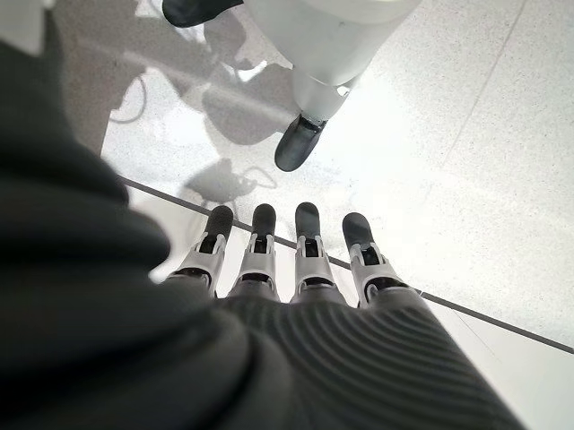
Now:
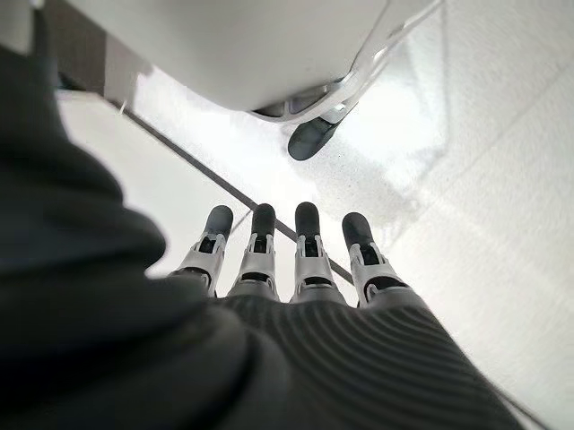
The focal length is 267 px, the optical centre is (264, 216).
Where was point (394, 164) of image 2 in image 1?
[387, 153]
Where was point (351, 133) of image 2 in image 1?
[337, 135]
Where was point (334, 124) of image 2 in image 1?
[319, 130]
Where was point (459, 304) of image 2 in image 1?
[493, 271]
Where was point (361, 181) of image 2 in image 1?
[361, 178]
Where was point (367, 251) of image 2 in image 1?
on the gripper
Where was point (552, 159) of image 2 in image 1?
[530, 108]
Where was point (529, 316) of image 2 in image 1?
[560, 262]
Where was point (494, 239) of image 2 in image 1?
[504, 197]
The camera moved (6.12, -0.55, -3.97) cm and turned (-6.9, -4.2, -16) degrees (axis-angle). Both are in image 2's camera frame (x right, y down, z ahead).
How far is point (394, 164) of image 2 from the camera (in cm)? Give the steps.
In image 1: (387, 153)
Lens distortion: small
Without the rotation = (387, 153) rotated by (6.9, 4.2, 16) degrees = (434, 157)
Disparity in x = 434 - 394 = 40 px
Pixels from centre = 434 - 264 = 170 px
Depth = (focal length * move right - pixels from centre * move ahead) / disparity = (267 * 6.12 - 170 * (-3.97)) / 40 = (1634.04 - (-674.9)) / 40 = 2308.94 / 40 = 57.7 cm
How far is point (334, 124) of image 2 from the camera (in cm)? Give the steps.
In image 1: (319, 130)
Lens distortion: small
Without the rotation = (319, 130) rotated by (6.9, 4.2, 16) degrees = (370, 114)
Disparity in x = 370 - 334 = 36 px
Pixels from centre = 370 - 264 = 106 px
Depth = (focal length * move right - pixels from centre * move ahead) / disparity = (267 * 6.12 - 106 * (-3.97)) / 36 = (1634.04 - (-420.82)) / 36 = 2054.86 / 36 = 57.1 cm
